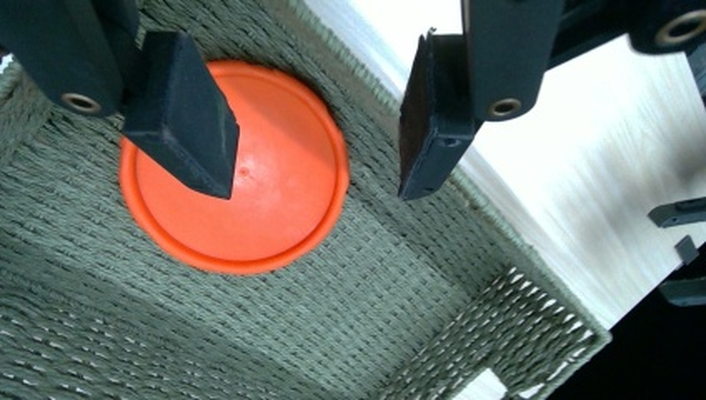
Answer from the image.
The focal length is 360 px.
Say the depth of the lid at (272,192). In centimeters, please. approx. 26.5 centimeters
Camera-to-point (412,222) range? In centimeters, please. approx. 32.5 centimeters
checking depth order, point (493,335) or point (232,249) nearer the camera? point (232,249)
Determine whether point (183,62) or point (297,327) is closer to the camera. point (183,62)
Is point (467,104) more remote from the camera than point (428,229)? no
